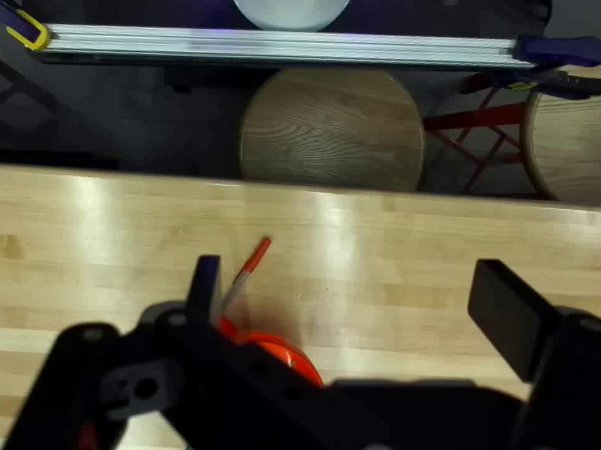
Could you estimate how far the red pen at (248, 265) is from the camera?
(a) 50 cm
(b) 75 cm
a
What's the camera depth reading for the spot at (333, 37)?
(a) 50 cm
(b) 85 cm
a
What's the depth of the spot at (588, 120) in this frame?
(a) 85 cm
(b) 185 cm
a
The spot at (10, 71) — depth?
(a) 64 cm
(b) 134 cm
b
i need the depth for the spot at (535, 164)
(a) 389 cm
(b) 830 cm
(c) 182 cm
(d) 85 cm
d
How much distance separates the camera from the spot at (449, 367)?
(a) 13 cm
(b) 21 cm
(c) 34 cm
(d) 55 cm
d
